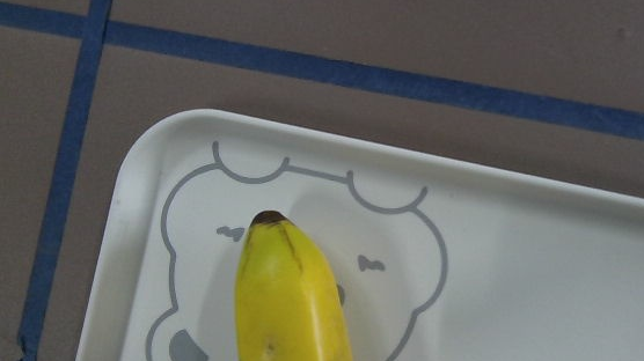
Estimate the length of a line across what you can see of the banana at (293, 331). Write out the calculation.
Actual span ≈ 3.5 cm
Opposite edges: (237, 338), (344, 325)
Span in pixels = √((344 − 237)² + (338 − 325)²) = 108 px
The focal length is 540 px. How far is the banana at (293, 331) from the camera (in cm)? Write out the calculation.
Distance = focal length × actual span / span in pixels = 540 × 3.5 / 108 = 17.5 cm
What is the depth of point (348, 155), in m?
0.20
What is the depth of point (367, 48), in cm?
20.9
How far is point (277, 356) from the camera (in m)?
0.17
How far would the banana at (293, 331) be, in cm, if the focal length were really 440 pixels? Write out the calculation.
Distance = focal length × actual span / span in pixels = 440 × 3.5 / 108 = 14.3 cm
